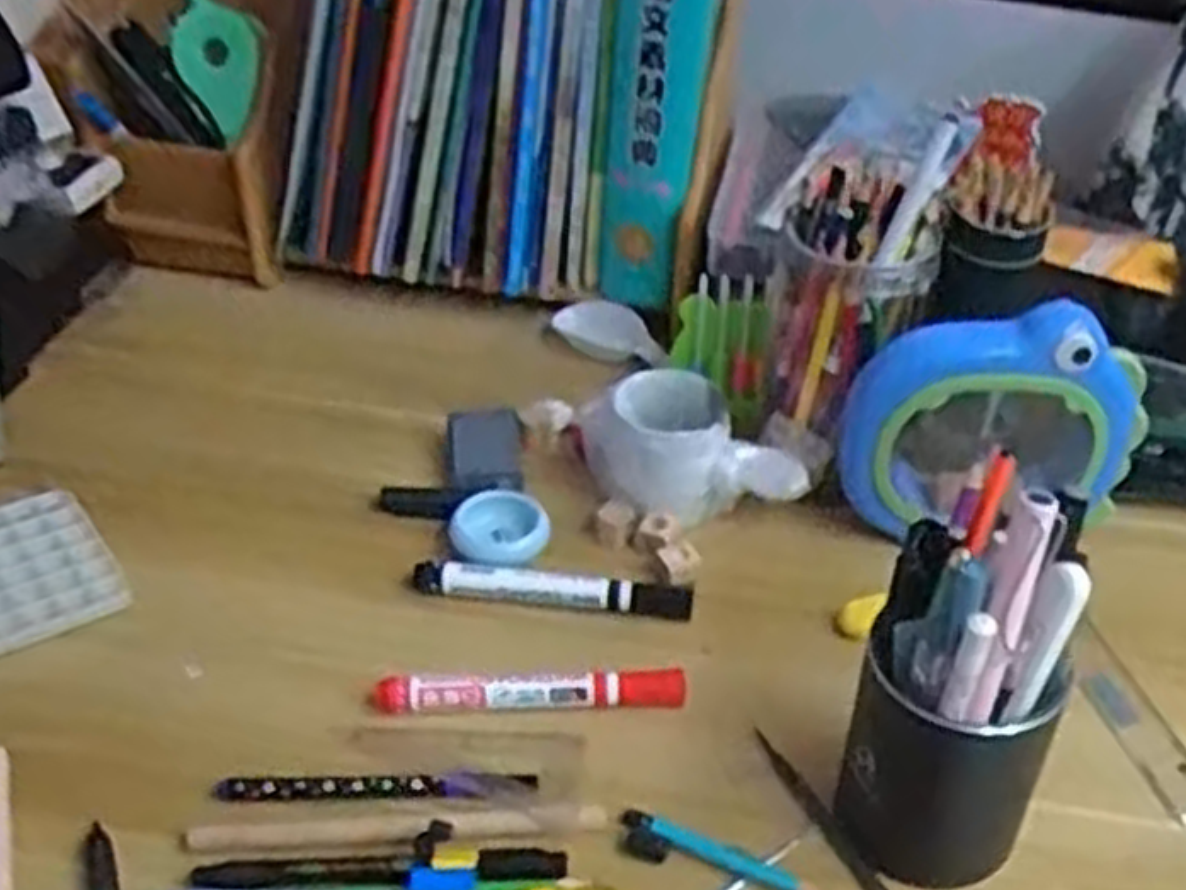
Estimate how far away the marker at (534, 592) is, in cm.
64.7
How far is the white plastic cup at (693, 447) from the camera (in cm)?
69.5
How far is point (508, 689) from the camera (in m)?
0.58
